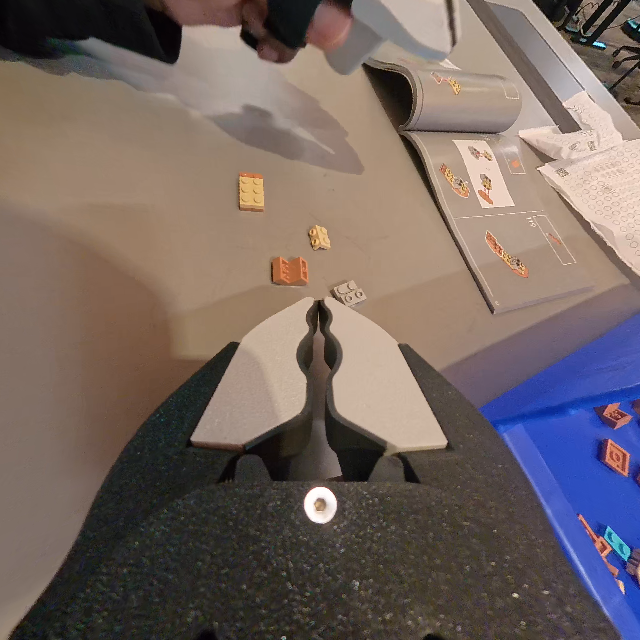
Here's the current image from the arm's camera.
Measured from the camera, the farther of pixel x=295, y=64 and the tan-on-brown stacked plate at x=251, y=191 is pixel x=295, y=64.
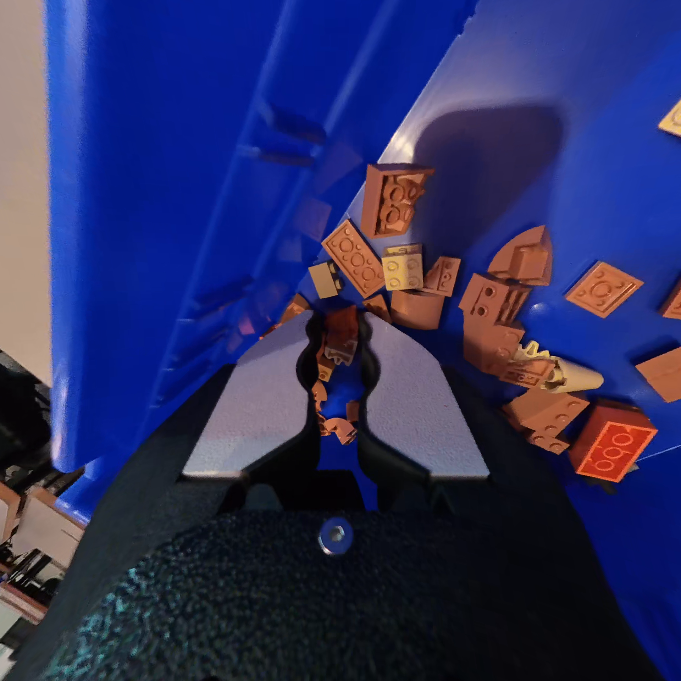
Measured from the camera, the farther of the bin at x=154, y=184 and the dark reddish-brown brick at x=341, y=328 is the dark reddish-brown brick.
